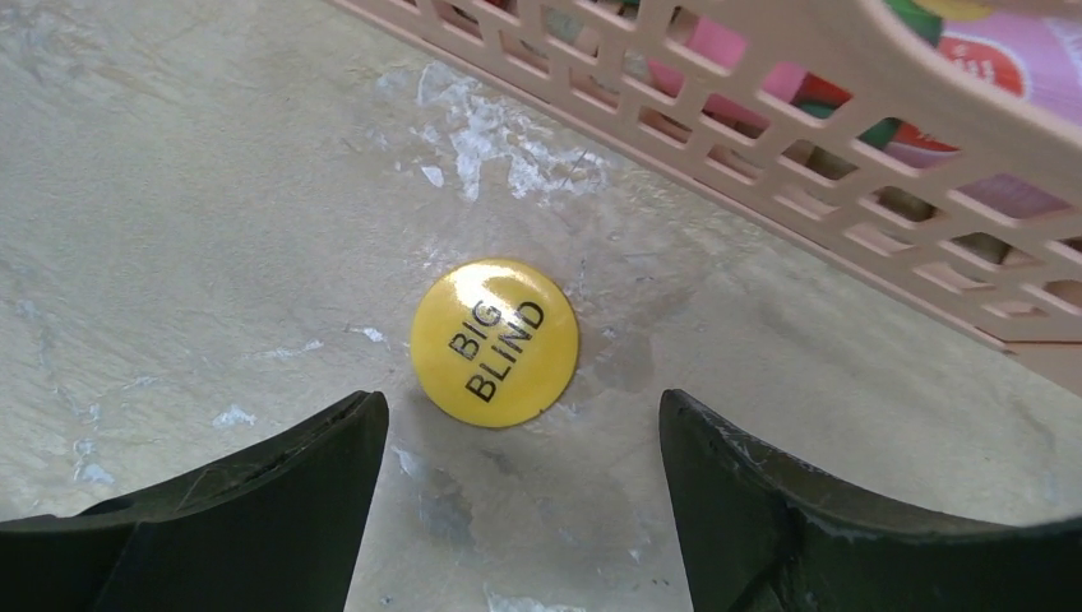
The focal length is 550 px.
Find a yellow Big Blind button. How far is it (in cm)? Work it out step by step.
Location: (495, 341)
Edges: (410, 342), (579, 342)
Size in pixels = 579 - 410 = 169 px
Physical size ≈ 5.0 cm
Distance = focal length * physical size / size in pixels = 550 * 5.0 / 169 = 16.3 cm
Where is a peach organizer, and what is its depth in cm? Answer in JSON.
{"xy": [817, 166], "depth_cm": 12.4}
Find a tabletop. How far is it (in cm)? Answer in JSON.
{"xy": [192, 191], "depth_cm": 17.3}
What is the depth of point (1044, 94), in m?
0.117
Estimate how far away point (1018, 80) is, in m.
0.117
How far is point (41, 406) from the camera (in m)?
0.172
